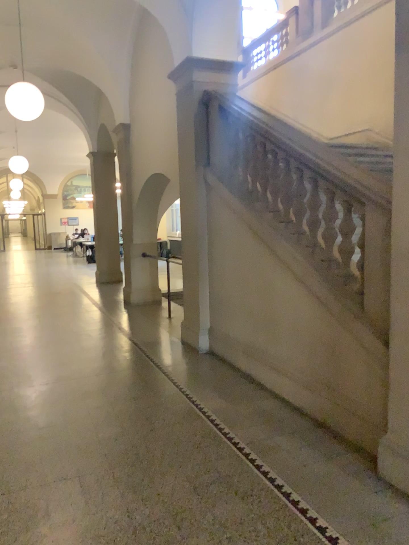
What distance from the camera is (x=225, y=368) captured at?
477cm

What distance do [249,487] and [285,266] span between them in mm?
1733

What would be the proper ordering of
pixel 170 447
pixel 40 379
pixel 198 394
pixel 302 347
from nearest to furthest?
pixel 170 447 → pixel 302 347 → pixel 198 394 → pixel 40 379

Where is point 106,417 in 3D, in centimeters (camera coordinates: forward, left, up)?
(358, 77, -120)

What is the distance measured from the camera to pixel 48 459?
295cm

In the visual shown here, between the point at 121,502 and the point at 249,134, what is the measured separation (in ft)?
10.9

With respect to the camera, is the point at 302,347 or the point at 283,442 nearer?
the point at 283,442

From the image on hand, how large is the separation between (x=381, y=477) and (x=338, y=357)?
81cm

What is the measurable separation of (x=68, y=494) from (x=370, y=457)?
1.83 meters

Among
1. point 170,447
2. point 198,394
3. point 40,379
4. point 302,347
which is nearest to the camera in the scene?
point 170,447

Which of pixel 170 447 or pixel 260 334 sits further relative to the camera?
pixel 260 334

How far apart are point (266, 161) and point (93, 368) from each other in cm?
274

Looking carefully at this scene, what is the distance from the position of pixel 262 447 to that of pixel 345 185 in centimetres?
188

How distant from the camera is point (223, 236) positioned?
190 inches

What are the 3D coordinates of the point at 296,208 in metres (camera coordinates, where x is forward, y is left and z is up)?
(3.76, -0.77, 0.48)

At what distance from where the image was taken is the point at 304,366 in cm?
355

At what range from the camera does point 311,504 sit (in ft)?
7.97

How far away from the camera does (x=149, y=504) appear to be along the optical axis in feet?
8.10

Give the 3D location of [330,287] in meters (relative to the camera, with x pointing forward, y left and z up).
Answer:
(3.24, -0.91, -0.15)

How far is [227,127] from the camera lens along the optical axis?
15.5ft

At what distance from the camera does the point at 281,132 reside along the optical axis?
3.78m

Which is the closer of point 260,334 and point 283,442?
point 283,442

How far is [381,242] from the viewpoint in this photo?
2758 mm
